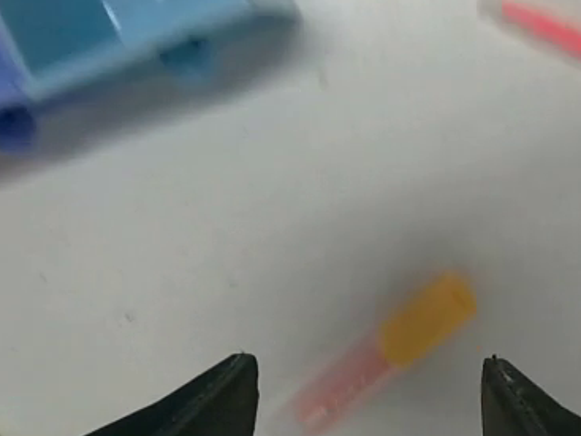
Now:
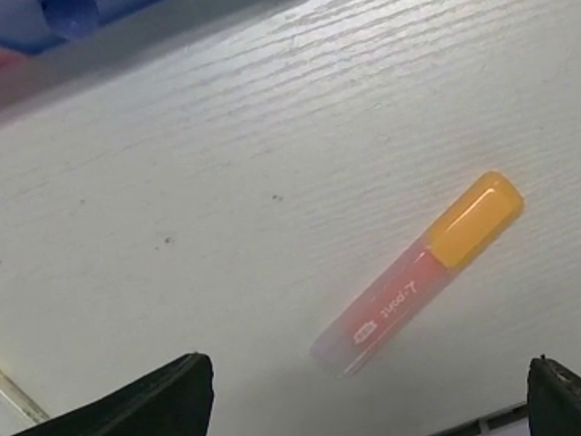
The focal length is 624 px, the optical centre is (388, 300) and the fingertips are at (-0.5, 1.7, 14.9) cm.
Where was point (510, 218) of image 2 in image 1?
[462, 316]
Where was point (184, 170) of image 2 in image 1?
[140, 253]
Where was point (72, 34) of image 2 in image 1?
[11, 150]
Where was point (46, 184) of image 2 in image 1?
[8, 259]
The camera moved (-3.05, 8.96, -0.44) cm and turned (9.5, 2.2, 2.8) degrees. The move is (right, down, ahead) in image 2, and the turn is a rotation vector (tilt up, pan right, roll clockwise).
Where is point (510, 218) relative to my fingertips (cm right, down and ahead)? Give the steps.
Match in image 1: (462, 316)
Lens distortion: small
Corrected for the turn = (462, 316) rotated by (-9.5, -2.2, -2.8) degrees = (442, 418)
Shift in y = 418 - 218 = 200 px
Pixels from centre = 418 - 300 = 118 px
Depth = (focal length * move down - pixels from centre * move ahead) / shift = (624 * 8.96 - 118 * (-0.44)) / 200 = (5591.04 - (-51.92)) / 200 = 5642.96 / 200 = 28.2 cm
Right of the camera = (x - centre x) * depth / focal length = (510 - 388) * 28.2 / 624 = 5.5 cm
Down from the camera = (y - centre y) * depth / focal length = (218 - 300) * 28.2 / 624 = -3.7 cm
From the fingertips = (right, down, depth) - fingertips = (5.5, -3.7, 28.2) - (-0.5, 1.7, 14.9) = (6.0, -5.4, 13.3) cm
Would closing now pinch that exact spot? no
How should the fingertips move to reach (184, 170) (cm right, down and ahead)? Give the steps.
Match in image 1: (140, 253)
Lens distortion: small
Corrected for the turn = (140, 253) rotated by (-9.5, -2.2, -2.8) degrees = (112, 370)
Shift in y = 370 - 170 = 200 px
Pixels from centre = 370 - 300 = 70 px
Depth = (focal length * move down - pixels from centre * move ahead) / shift = (624 * 8.96 - 70 * (-0.44)) / 200 = (5591.04 - (-30.8)) / 200 = 5621.84 / 200 = 28.1 cm
Right of the camera = (x - centre x) * depth / focal length = (184 - 388) * 28.1 / 624 = -9.2 cm
Down from the camera = (y - centre y) * depth / focal length = (170 - 300) * 28.1 / 624 = -5.9 cm
From the fingertips = (right, down, depth) - fingertips = (-9.2, -5.9, 28.1) - (-0.5, 1.7, 14.9) = (-8.7, -7.6, 13.2) cm
Would closing now pinch that exact spot? no
